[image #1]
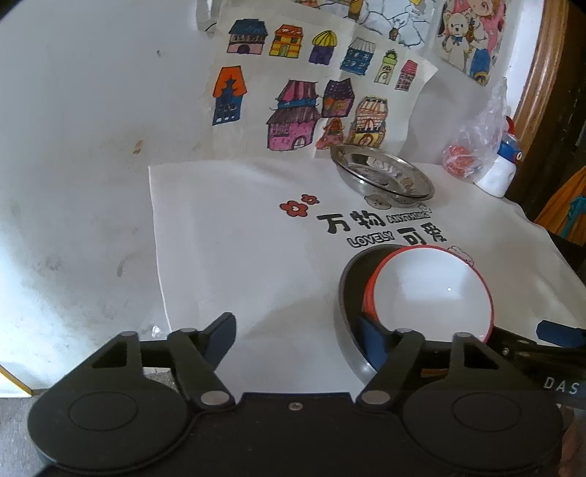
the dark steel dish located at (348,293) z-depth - 158 mm
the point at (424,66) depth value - 381 mm
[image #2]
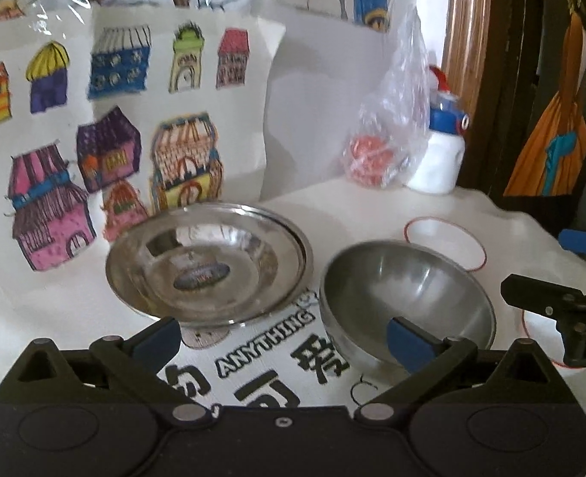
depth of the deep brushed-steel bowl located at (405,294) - 228 mm
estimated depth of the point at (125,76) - 216 mm
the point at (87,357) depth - 77 mm
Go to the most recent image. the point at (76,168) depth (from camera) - 217 mm
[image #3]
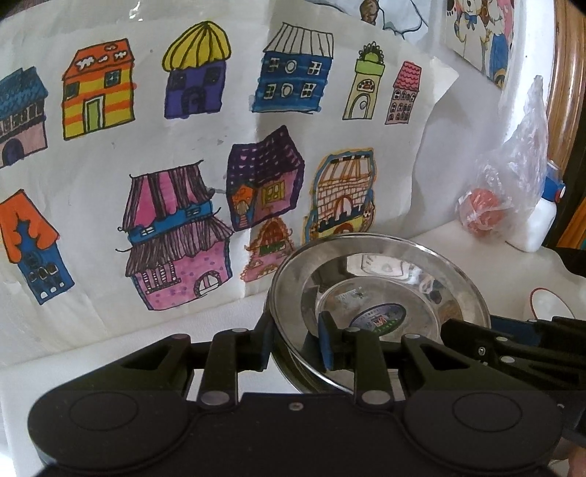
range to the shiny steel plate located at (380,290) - 199 mm
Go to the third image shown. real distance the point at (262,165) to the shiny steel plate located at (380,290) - 125 mm
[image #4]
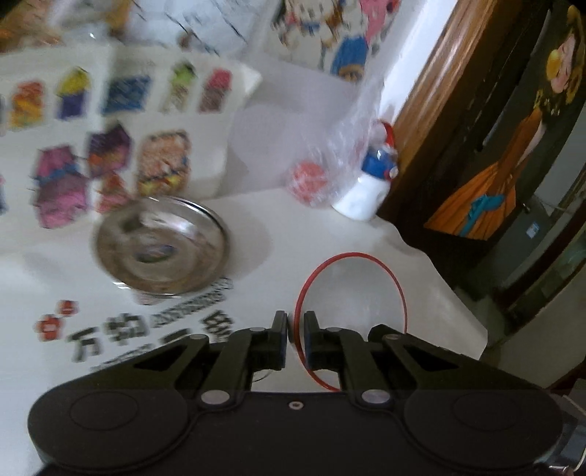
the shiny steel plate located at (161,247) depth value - 305 mm
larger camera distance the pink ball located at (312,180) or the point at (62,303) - The pink ball located at (312,180)
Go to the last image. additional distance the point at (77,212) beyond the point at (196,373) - 188 mm
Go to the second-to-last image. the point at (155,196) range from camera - 143 mm
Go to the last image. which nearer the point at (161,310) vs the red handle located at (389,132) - The point at (161,310)
